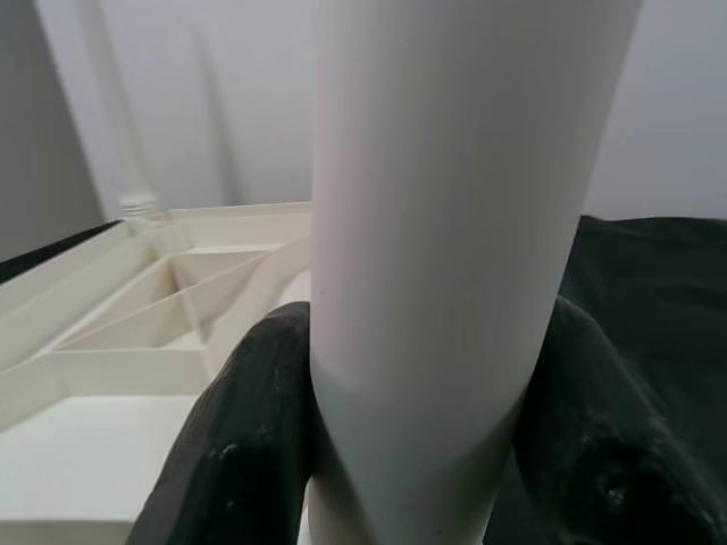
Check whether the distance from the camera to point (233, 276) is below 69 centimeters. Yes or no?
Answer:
yes
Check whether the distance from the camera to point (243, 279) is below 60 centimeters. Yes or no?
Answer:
yes
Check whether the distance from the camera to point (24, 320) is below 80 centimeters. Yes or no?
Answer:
yes
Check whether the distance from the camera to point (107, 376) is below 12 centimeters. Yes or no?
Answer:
no
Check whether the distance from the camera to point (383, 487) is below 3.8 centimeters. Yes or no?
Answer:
no
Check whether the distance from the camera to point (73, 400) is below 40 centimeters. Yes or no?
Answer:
yes
